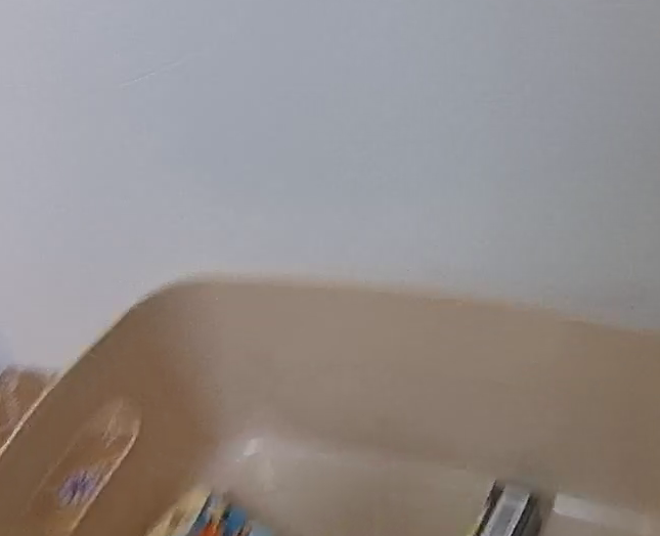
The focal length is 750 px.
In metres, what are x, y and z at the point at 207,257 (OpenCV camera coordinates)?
(-0.069, -0.007, 0.416)

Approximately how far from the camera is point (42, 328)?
0.50 metres

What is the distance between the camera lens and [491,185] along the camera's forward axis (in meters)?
0.34

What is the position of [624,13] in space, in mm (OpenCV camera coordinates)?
(116, -109, 281)

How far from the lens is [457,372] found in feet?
1.11

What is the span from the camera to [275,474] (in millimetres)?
390

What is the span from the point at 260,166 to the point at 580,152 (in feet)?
0.52

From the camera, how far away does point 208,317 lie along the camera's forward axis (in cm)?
38.5

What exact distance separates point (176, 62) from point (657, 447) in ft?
0.95

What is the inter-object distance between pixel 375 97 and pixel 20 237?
0.835 feet

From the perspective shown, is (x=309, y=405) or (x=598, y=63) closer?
(x=598, y=63)

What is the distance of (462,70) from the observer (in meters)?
0.32

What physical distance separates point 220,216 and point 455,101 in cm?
14.3

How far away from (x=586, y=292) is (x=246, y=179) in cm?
18.1

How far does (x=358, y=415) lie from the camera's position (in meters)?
0.38

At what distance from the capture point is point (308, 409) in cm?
39.0

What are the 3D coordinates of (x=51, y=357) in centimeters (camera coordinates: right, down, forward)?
(-20.3, 5.8, 51.1)

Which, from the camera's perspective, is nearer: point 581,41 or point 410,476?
point 581,41

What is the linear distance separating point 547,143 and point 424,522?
7.33 inches

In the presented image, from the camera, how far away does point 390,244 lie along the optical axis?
373mm

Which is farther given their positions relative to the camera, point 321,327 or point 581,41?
point 321,327
